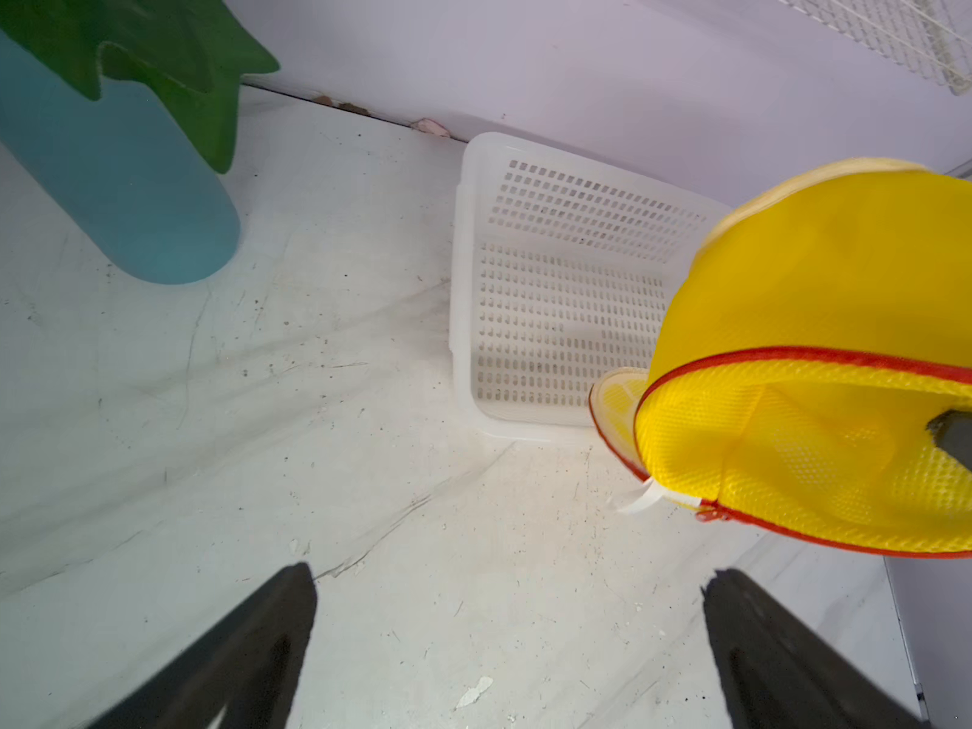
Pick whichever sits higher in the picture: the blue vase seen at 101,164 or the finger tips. The blue vase seen at 101,164
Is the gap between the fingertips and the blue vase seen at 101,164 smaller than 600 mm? Yes
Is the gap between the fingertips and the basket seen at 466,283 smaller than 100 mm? No
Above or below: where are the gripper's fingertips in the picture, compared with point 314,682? Above
